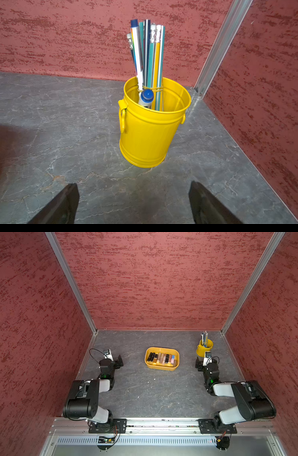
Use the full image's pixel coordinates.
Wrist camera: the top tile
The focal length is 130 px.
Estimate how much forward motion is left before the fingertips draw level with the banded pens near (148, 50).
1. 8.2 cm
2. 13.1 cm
2.
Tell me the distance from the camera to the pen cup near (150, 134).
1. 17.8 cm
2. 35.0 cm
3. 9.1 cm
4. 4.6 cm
1.
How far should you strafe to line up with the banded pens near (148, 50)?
1.9 cm to the right.
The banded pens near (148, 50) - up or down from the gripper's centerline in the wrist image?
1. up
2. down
1.
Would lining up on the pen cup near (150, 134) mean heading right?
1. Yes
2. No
1.
